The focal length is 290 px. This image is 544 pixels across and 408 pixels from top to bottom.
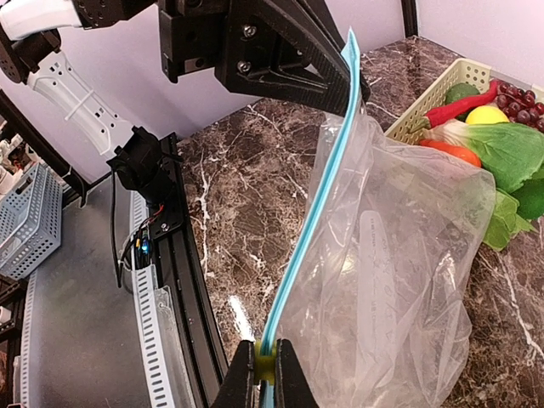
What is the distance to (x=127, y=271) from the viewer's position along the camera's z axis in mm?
462

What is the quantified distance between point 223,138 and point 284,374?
1.844 feet

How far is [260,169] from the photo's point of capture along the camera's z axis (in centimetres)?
50.1

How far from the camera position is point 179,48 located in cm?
12.8

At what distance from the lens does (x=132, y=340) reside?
377 mm

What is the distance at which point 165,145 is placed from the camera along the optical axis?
2.129 ft

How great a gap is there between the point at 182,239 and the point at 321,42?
40.9 centimetres

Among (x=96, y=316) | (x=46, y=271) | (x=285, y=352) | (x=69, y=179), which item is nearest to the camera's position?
(x=285, y=352)

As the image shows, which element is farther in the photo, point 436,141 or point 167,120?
point 167,120

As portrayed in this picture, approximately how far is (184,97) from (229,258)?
0.409 meters

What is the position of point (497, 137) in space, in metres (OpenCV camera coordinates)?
(0.254, -0.073, 0.241)

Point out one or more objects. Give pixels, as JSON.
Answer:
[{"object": "bag", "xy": [399, 256]}, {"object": "zipper", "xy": [319, 204]}]

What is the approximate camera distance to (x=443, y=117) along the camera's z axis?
34.1 centimetres

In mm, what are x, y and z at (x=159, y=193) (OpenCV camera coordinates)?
(-188, -20, 502)

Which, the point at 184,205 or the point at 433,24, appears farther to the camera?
the point at 433,24

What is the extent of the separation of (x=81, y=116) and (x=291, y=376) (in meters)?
0.443

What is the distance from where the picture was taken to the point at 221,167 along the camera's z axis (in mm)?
539

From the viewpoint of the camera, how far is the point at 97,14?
183 millimetres
